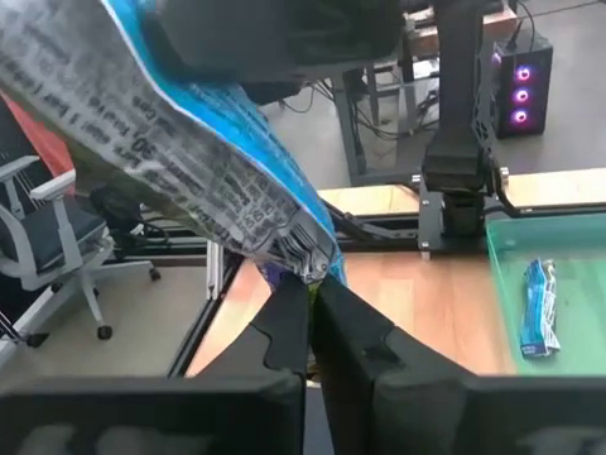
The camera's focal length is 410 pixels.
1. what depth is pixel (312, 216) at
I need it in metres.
It's about 0.10 m away.
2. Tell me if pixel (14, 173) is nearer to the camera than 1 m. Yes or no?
no
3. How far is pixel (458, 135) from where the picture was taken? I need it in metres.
Estimated at 0.51 m.
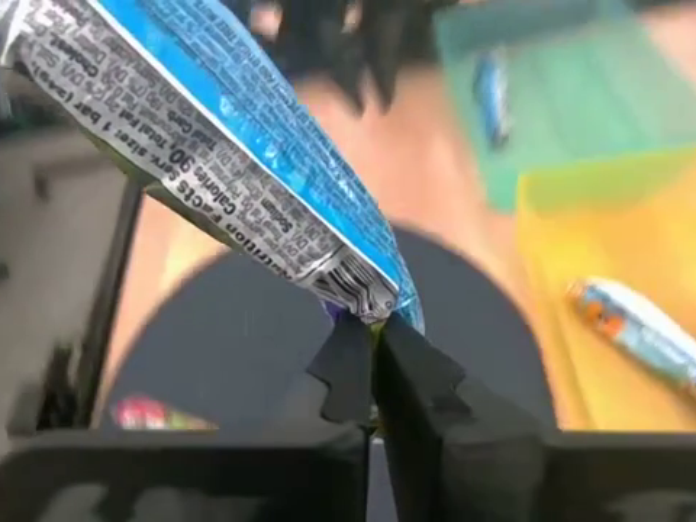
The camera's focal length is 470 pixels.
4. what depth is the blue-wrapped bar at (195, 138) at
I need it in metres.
It's about 0.08 m away.
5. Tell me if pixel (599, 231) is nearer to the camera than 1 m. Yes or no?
yes
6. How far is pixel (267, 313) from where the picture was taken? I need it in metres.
Estimated at 0.44 m.
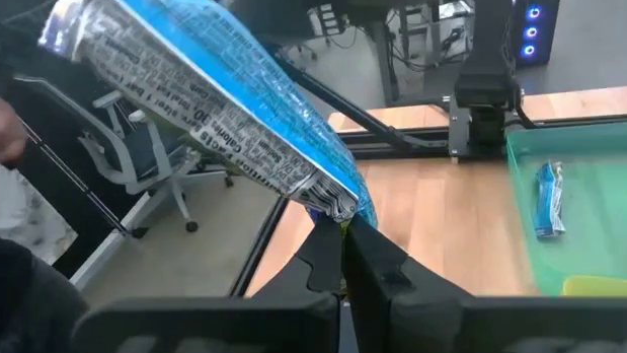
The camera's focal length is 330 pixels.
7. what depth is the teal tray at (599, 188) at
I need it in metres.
It's about 0.47 m away.
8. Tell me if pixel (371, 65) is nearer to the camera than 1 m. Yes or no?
no
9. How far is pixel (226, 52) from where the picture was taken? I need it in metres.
Estimated at 0.09 m.
